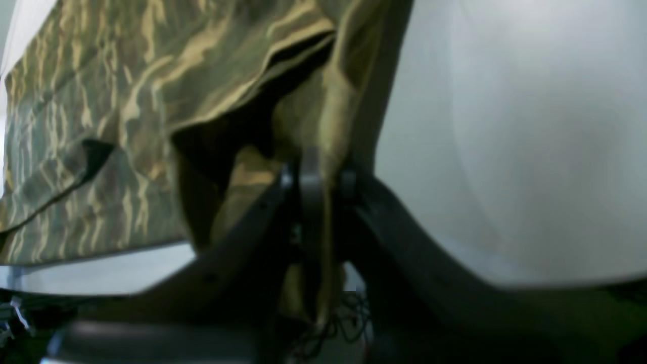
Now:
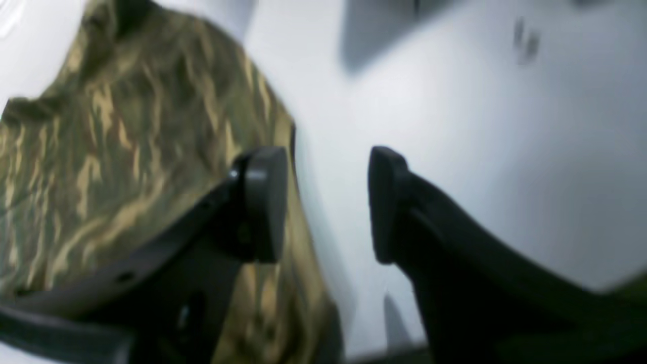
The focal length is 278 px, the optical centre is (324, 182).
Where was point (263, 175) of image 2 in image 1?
moved
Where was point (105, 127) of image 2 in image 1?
out of view
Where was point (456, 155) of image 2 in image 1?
out of view
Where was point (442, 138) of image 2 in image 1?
out of view
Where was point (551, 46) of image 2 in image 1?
out of view
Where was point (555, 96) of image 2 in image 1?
out of view
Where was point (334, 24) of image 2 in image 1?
out of view
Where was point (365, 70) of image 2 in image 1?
out of view
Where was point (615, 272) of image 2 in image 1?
out of view
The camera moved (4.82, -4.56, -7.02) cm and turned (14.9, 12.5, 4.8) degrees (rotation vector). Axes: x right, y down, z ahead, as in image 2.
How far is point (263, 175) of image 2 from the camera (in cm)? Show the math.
Match in image 1: it moved, so can't triangulate
Estimated depth ≈ 8.7 cm
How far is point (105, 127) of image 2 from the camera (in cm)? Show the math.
Match in image 1: out of view, so can't triangulate
Estimated depth ≈ 29.2 cm
